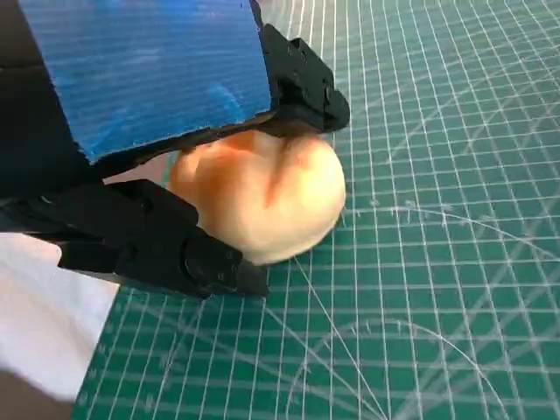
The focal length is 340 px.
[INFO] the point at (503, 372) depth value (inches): 4.3
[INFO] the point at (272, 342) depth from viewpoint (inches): 5.3
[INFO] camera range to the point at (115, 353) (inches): 5.9
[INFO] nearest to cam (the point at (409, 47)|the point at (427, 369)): point at (427, 369)
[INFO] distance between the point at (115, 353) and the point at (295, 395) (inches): 3.2
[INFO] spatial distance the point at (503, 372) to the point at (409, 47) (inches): 7.8
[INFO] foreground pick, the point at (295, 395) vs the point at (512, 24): point at (295, 395)
